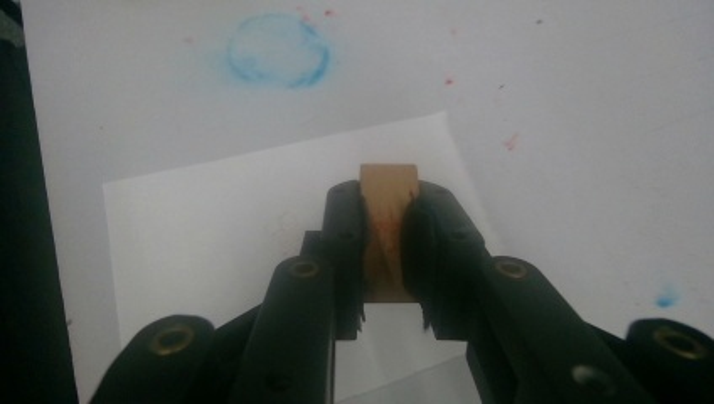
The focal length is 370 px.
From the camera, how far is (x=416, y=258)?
8.8 cm

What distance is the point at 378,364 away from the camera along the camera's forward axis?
135 mm

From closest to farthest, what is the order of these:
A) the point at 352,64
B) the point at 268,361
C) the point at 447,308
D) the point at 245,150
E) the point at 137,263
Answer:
the point at 268,361 → the point at 447,308 → the point at 137,263 → the point at 245,150 → the point at 352,64

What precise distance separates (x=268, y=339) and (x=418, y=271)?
4.3cm

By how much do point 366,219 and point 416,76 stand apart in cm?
11.5

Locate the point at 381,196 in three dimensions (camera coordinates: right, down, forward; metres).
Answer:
(0.007, -0.001, 0.098)

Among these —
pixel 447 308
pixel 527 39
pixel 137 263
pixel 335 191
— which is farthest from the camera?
pixel 527 39

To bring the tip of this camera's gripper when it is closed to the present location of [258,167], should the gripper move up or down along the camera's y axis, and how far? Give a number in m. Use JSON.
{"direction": "up", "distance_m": 0.021}

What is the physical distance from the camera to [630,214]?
17.2 cm

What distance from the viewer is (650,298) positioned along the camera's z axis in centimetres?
15.9

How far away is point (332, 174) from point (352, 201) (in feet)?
0.220

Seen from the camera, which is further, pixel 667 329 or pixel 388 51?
pixel 388 51

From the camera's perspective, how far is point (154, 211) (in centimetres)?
14.4

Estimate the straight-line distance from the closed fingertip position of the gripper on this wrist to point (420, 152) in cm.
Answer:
6.7

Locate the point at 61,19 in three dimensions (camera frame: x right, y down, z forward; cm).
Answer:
(-13.6, -8.4, 16.8)

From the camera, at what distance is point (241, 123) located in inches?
6.38

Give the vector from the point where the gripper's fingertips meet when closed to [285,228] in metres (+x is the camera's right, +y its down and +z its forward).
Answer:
(-0.037, 0.004, 0.036)

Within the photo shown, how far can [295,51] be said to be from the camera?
17.9 centimetres

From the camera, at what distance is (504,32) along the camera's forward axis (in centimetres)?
20.2

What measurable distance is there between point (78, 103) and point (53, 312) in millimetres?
86

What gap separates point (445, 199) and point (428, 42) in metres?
0.130

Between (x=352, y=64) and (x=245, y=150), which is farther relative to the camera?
(x=352, y=64)

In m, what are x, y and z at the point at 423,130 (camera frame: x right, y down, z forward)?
(0.032, -0.034, 0.173)

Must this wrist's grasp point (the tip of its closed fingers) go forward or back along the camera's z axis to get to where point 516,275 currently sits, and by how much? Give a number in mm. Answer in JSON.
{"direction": "back", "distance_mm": 43}

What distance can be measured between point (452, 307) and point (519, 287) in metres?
0.017

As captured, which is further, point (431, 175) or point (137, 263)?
point (431, 175)

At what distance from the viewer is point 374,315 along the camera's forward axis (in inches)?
5.53
